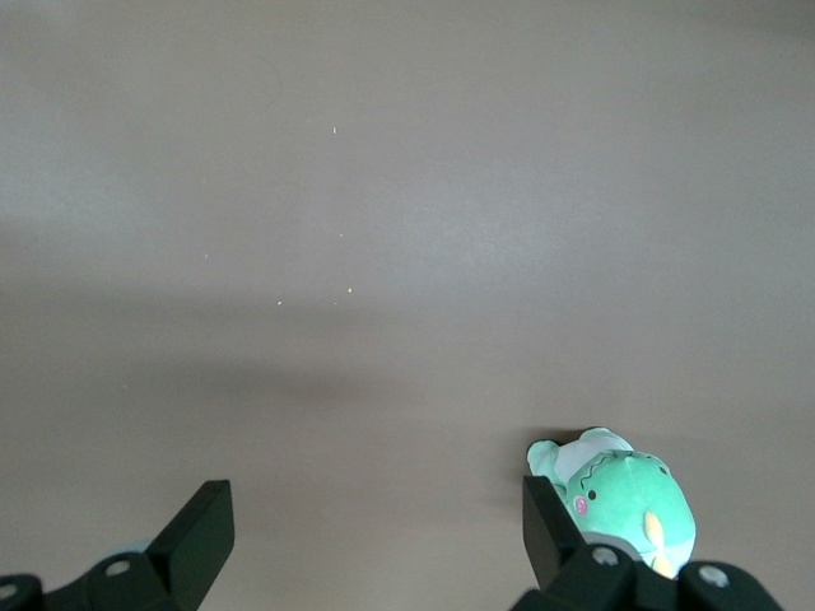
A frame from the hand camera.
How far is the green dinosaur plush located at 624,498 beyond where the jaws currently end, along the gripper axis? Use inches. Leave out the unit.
9.1
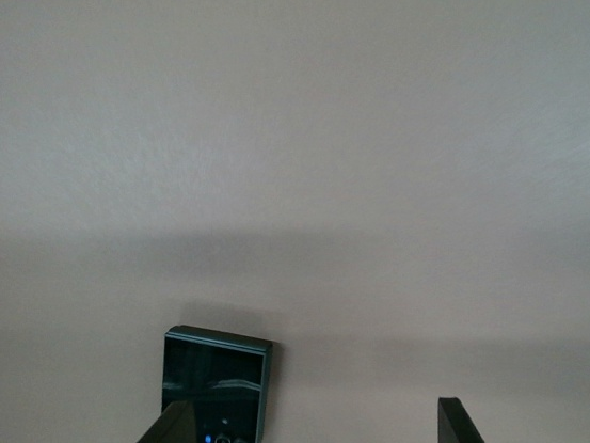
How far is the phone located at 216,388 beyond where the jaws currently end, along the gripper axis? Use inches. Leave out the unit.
4.0
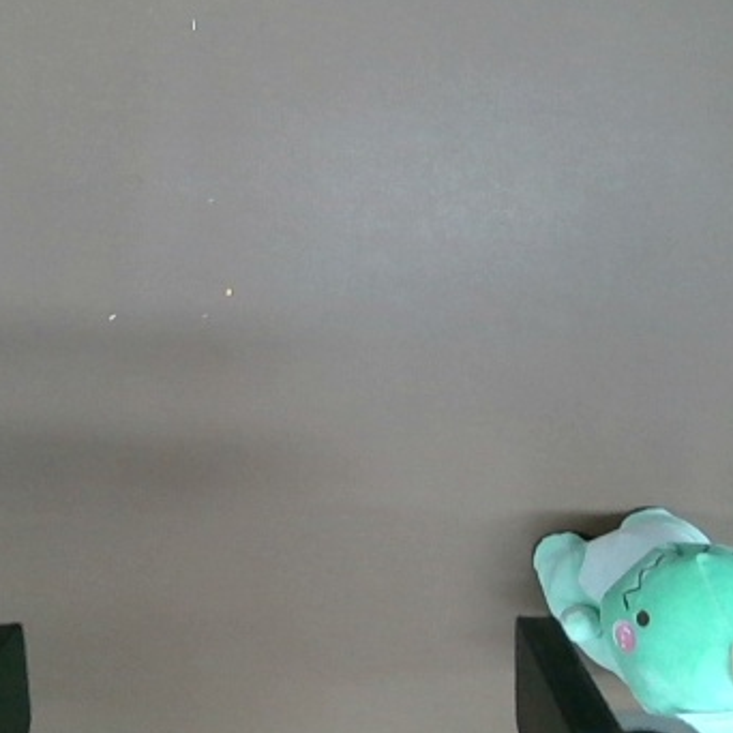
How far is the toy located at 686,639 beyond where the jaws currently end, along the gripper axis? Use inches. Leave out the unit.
9.4
